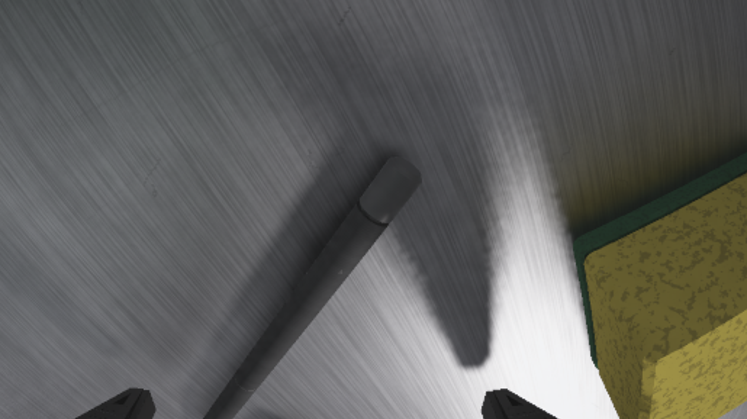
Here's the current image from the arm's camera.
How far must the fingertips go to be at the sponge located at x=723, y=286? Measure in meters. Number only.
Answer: 0.111
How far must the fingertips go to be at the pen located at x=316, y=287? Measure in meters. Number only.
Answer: 0.047
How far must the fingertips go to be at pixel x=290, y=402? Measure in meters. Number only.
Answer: 0.015
